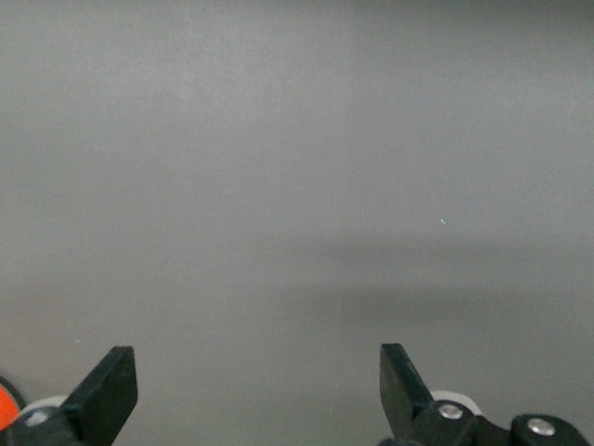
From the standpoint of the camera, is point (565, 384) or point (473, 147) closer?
point (473, 147)

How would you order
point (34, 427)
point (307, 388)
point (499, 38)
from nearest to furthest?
1. point (34, 427)
2. point (499, 38)
3. point (307, 388)

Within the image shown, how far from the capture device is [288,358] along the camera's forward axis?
0.61 m

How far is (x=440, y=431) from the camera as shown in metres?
0.10

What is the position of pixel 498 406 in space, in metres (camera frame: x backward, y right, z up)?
(-0.631, 0.298, -0.272)

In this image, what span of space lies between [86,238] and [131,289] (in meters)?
0.10

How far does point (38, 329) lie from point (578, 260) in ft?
2.55

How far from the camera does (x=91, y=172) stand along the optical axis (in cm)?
55.9

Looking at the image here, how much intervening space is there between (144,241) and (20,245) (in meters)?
0.18

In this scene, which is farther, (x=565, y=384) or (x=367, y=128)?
(x=565, y=384)

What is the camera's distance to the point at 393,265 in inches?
23.09

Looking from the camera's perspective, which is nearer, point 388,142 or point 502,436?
point 502,436

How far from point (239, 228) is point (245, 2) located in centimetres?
29.1

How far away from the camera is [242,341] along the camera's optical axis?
0.61 meters

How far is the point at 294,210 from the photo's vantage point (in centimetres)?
57.0

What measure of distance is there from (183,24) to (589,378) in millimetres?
751

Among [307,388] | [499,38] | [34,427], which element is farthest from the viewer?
[307,388]

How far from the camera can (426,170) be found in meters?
0.56

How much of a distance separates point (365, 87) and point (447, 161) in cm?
14.7

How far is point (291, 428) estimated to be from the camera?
63.7 cm

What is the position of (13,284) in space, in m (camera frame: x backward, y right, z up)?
(-0.590, -0.408, -0.088)

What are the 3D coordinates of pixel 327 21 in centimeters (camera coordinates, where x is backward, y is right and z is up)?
(-52.3, 3.8, 25.5)

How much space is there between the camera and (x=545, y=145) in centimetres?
55.6
